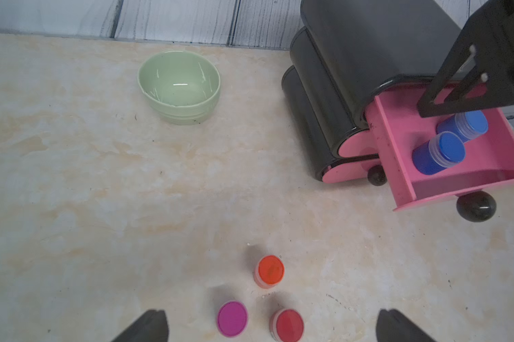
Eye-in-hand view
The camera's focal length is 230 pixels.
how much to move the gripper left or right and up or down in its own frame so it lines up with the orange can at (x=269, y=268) Shift 0.3 inches right and 4.3 inches down.
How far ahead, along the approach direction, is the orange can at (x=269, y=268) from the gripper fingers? Looks like 5.1 inches.
